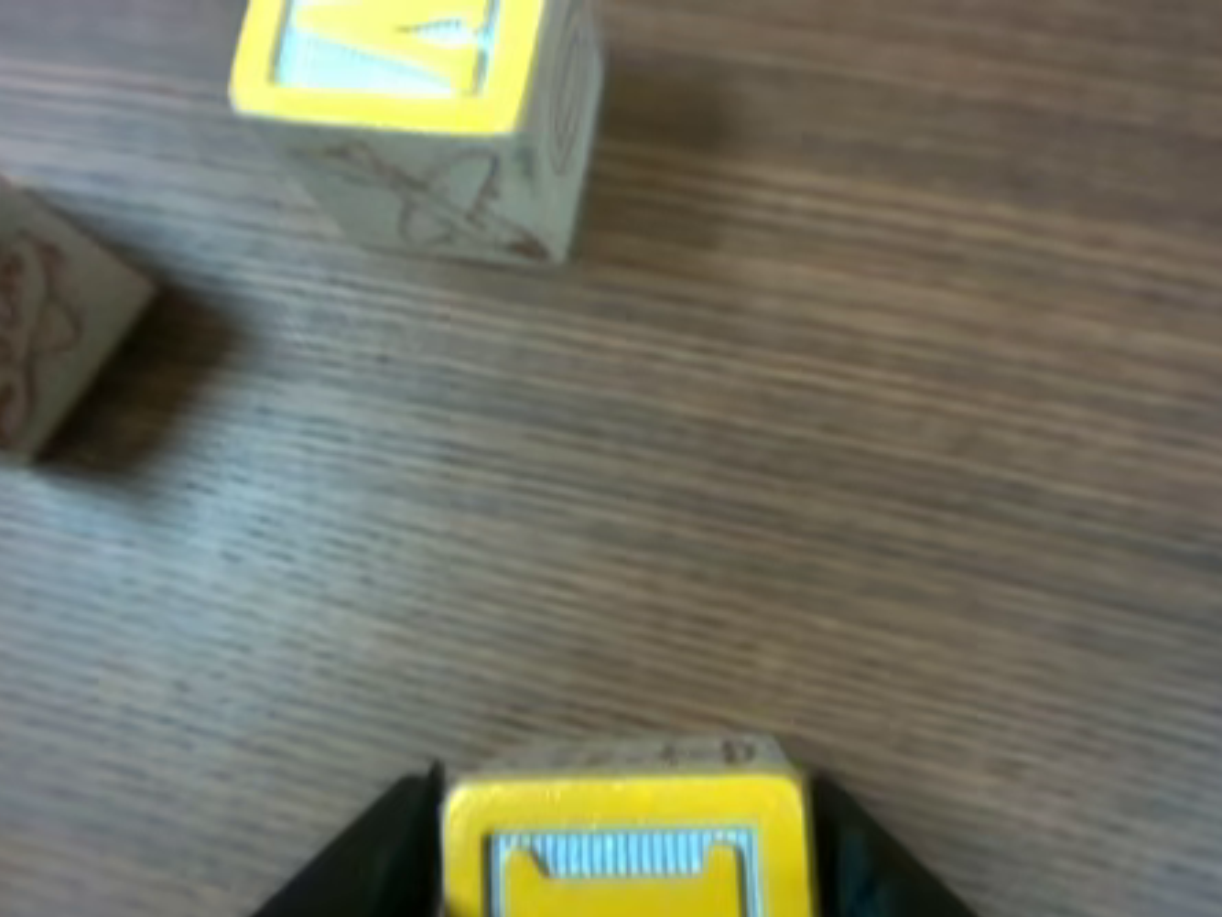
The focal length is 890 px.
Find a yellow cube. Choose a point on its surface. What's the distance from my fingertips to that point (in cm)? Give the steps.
Where the fingertips would meet: pixel (616, 818), depth ~ 9.5 cm
Yellow cube: pixel (630, 879), depth ~ 7.3 cm
Ahead = object depth - fingertip depth = 7.3 - 9.5 = -2.2 cm
Right of the fingertips ~ 0.1 cm
Down from the fingertips ~ -0.3 cm
Total distance = sqrt(ahead**2 + right**2 + down**2) = sqrt((-2.2)**2 + 0.1**2 + (-0.3)**2) = 2.2 cm
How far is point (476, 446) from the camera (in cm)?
11.0
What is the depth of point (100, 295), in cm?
10.8
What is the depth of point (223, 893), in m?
0.10
